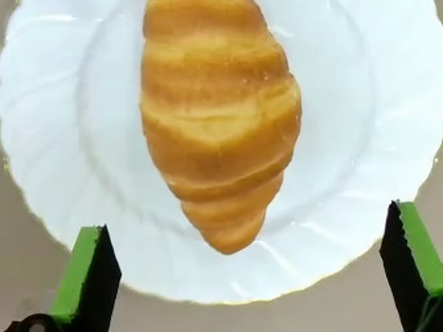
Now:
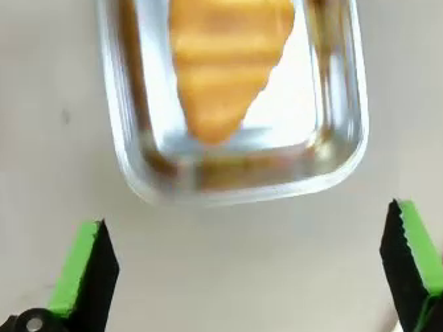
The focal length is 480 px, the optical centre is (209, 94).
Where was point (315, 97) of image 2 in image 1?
out of view
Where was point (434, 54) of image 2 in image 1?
out of view
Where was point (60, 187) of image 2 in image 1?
out of view
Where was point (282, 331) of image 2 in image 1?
out of view
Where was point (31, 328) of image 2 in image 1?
on the gripper
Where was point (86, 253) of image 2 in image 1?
on the gripper
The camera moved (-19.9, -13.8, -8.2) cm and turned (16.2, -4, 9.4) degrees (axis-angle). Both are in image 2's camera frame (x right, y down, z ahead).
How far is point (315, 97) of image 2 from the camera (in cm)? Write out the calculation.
Same point in image 1: out of view, so can't triangulate
Estimated depth: about 28.8 cm
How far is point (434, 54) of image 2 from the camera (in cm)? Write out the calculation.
Same point in image 1: out of view, so can't triangulate
Estimated depth: about 29.1 cm
